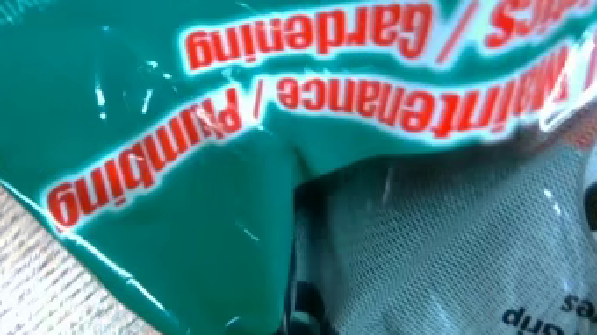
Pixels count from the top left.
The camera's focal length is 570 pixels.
### Can you tell how far the surface at x=353, y=46 is from the camera?
Somewhere near 87 mm.

### Can you tell how far the surface at x=288, y=35 is from the camera?
Somewhere near 88 mm.

### Can you tell how far the packet at x=406, y=60 is from the camera?
Somewhere near 87 mm.

